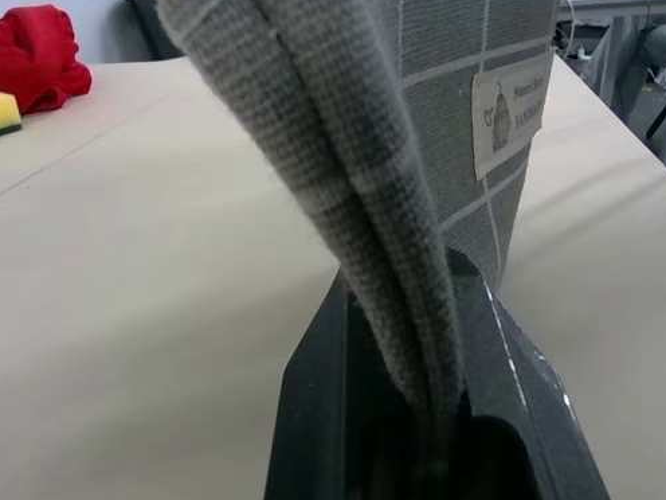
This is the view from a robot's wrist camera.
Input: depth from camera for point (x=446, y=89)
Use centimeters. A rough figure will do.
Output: approx. 11 cm
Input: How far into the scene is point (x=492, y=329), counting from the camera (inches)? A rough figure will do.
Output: approx. 3 in
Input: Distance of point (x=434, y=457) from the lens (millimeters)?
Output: approx. 64 mm
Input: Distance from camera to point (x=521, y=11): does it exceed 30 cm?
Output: nope
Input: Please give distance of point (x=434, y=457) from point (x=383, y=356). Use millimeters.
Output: approx. 13 mm
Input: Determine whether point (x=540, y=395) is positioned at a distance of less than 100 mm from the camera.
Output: yep
